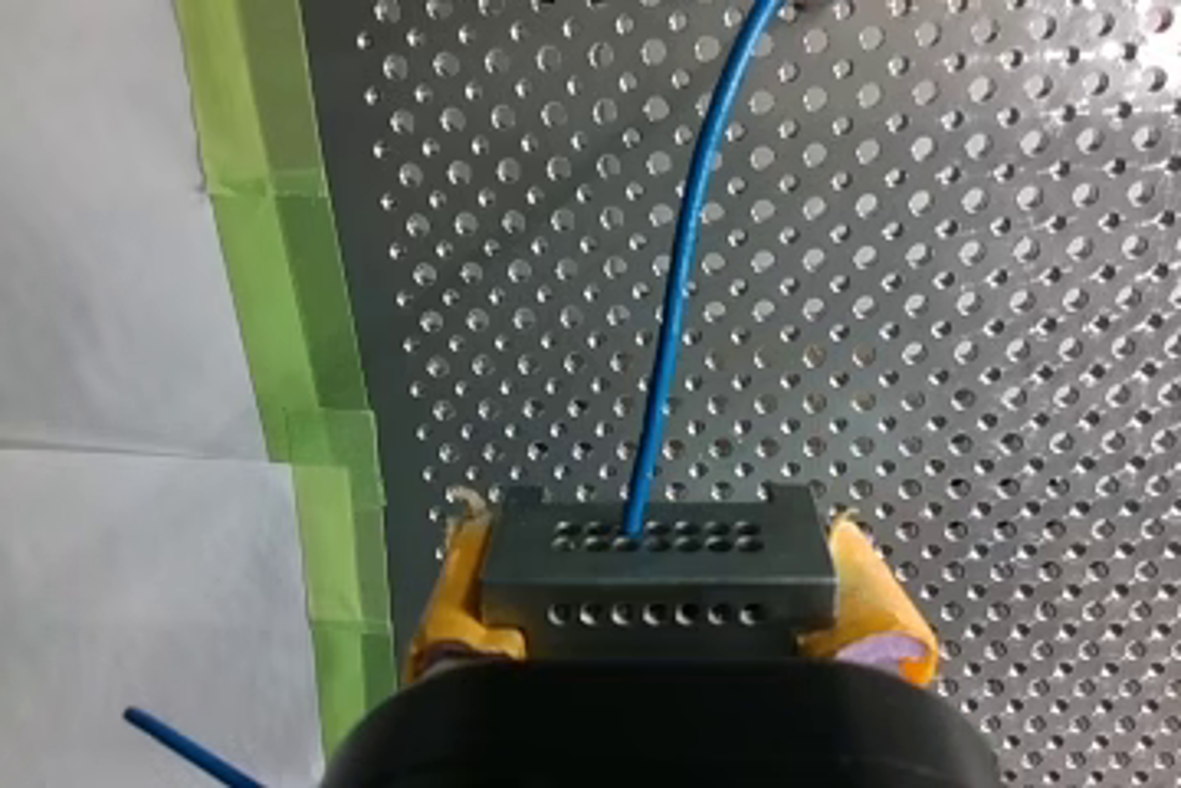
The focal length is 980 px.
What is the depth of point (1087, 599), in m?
0.435
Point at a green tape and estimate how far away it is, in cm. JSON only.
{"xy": [244, 34], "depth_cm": 38.3}
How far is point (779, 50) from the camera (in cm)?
36.6
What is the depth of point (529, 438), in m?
0.431
